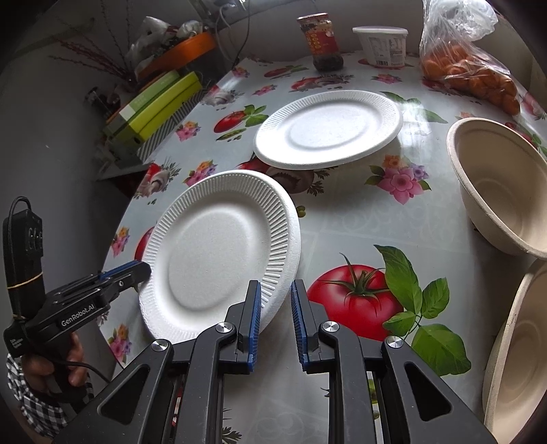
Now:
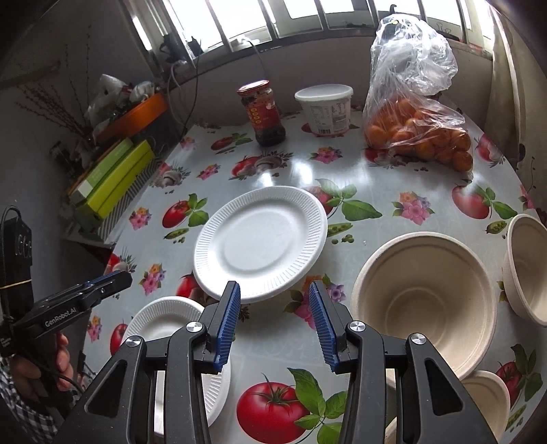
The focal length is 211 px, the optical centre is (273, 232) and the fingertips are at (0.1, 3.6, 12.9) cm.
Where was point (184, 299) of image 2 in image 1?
[242, 174]
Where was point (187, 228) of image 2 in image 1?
[244, 128]
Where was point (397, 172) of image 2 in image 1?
[454, 99]
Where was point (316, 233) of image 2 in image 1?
[391, 119]
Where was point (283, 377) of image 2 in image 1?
[369, 257]
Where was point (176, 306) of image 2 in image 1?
[231, 183]
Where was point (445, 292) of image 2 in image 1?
[517, 189]
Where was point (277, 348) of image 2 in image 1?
[359, 222]
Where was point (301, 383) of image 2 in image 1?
[392, 266]
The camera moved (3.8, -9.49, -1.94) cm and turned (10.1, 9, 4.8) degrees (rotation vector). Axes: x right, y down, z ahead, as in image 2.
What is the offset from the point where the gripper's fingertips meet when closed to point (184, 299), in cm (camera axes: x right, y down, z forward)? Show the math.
Same point in image 1: (242, 174)
Lens distortion: too large to triangulate
Depth ≈ 22.0 cm
Right of the camera ≈ -10.3 cm
Down from the camera ≈ 7.8 cm
From the fingertips = (right, down, depth) - fingertips = (-10.3, 7.8, 22.0) - (0.1, 3.6, 12.9) = (-10.4, 4.2, 9.1) cm
Between the fingers? no
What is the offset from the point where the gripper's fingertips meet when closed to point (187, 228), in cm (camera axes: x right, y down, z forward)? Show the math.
Same point in image 1: (244, 128)
Lens distortion: too large to triangulate
Depth ≈ 32.7 cm
Right of the camera ≈ -14.0 cm
Down from the camera ≈ -0.6 cm
From the fingertips = (right, down, depth) - fingertips = (-14.0, -0.6, 32.7) - (0.1, 3.6, 12.9) = (-14.1, -4.2, 19.8) cm
Between the fingers? no
